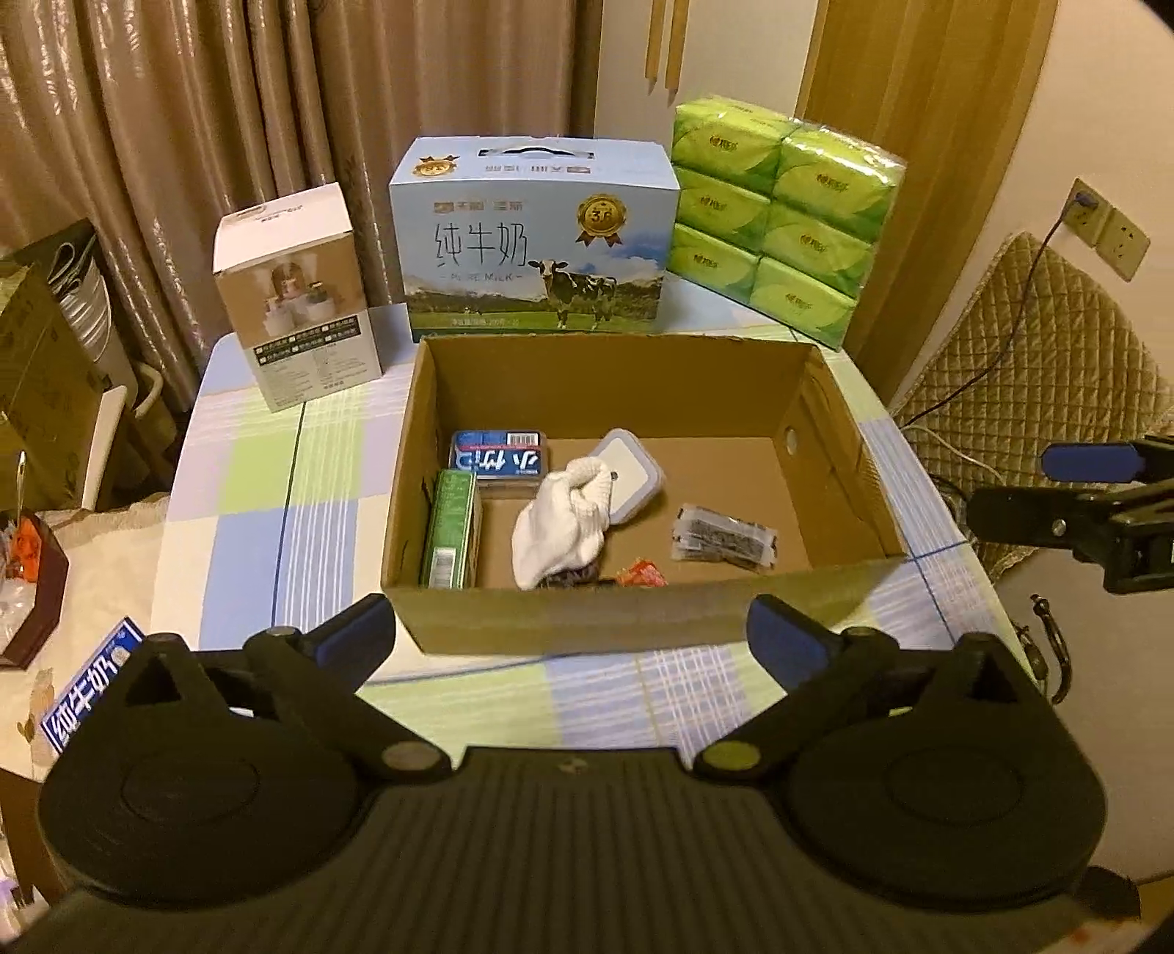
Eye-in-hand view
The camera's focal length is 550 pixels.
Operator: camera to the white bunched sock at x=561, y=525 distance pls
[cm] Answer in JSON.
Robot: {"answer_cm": 39.2}
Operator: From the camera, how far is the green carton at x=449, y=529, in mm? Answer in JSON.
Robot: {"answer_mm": 391}
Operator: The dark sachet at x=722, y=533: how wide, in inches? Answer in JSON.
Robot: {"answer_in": 1.5}
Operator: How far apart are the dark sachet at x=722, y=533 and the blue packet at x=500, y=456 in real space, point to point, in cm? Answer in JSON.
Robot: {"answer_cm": 19.6}
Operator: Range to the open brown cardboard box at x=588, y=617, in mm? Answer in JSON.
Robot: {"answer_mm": 326}
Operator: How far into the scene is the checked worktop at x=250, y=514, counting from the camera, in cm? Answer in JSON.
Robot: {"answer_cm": 44.4}
